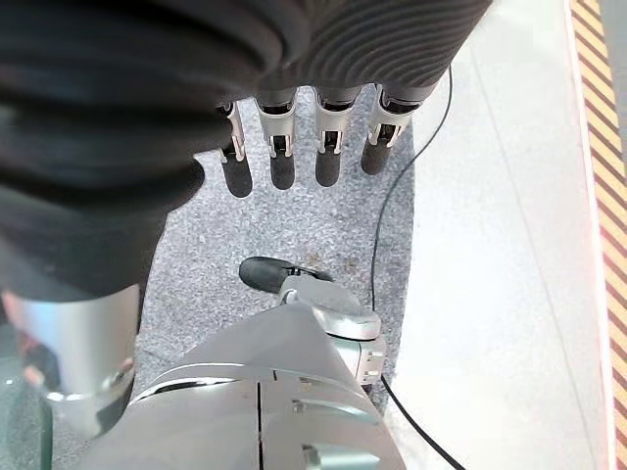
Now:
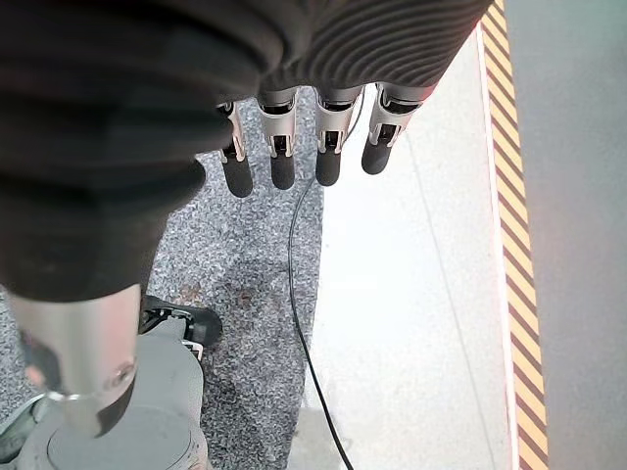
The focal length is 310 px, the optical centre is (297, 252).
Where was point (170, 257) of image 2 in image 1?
[297, 233]
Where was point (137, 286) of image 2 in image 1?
on the gripper
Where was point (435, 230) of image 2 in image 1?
[524, 211]
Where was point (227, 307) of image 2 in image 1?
[338, 272]
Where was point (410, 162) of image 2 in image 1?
[498, 149]
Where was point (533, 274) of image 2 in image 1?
out of view
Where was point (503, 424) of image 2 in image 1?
[597, 395]
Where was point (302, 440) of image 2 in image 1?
[398, 382]
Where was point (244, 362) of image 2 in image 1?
hidden
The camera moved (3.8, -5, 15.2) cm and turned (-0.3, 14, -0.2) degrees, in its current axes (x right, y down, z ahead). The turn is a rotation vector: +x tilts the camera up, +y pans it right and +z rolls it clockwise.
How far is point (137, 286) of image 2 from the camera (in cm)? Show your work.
Same point in image 1: it moves with the camera, so can't triangulate
Estimated depth ≈ 7.9 cm
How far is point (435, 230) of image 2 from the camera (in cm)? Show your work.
Same point in image 1: (524, 211)
Lens distortion: small
With the camera's turn undone = (524, 211) rotated by (0.3, -14, 0.2) degrees = (424, 215)
Parallax in y = 215 − 230 = -15 px
Pixels from centre = 215 − 252 = -37 px
Depth = (focal length × move down − pixels from centre × move ahead) / parallax = (310 × (-5) − (-37) × 15.2) / (-15) = (-1550 − (-562.4)) / (-15) = -987.6 / (-15) = 65.8 cm
